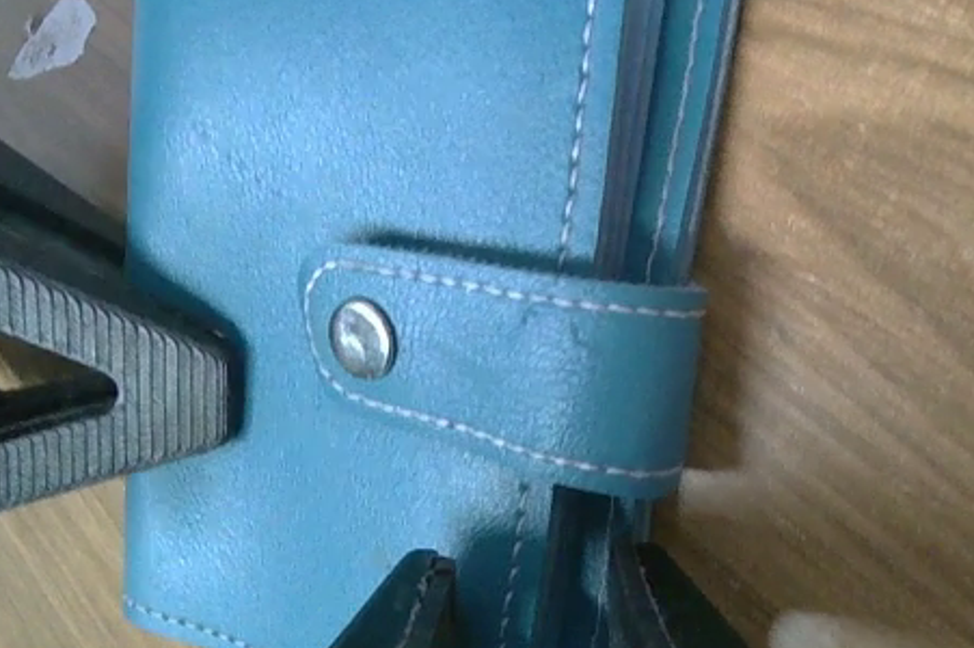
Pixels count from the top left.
How far are you from the card holder at pixel (391, 122)? Measure from the fingertips. Report lengths in millimetres.
Close to 56 mm.

